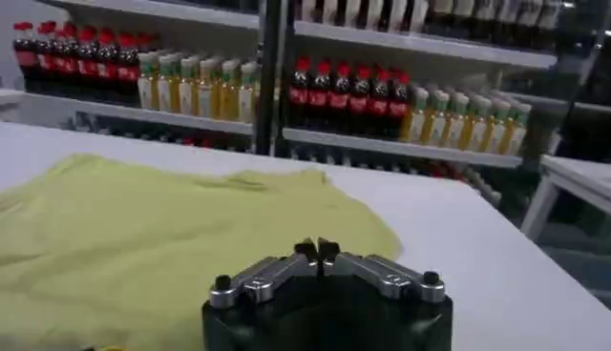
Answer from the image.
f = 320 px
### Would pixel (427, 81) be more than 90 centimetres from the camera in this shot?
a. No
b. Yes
b

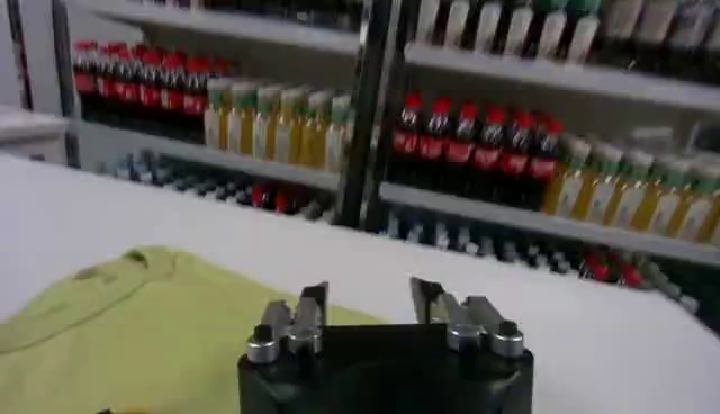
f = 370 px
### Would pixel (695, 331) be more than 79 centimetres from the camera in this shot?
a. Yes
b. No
b

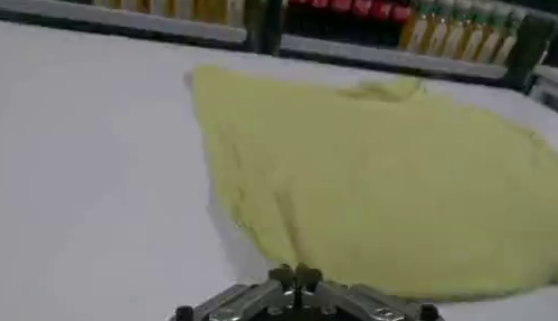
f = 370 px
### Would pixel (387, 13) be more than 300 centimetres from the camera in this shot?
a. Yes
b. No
b

